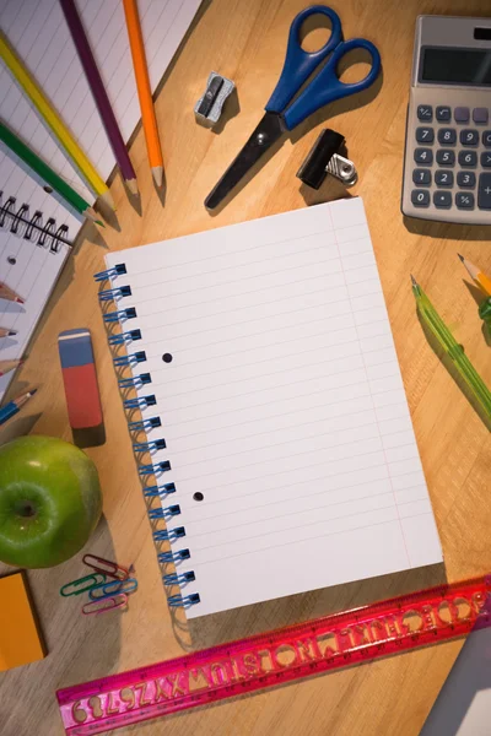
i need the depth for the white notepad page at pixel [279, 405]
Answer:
~586 mm
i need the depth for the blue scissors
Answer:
~576 mm
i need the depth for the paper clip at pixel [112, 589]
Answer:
~592 mm
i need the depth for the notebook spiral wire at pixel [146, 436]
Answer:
~592 mm
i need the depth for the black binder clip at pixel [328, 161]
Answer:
~576 mm
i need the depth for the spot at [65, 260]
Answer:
~588 mm
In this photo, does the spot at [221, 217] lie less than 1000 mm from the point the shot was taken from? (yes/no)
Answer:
yes
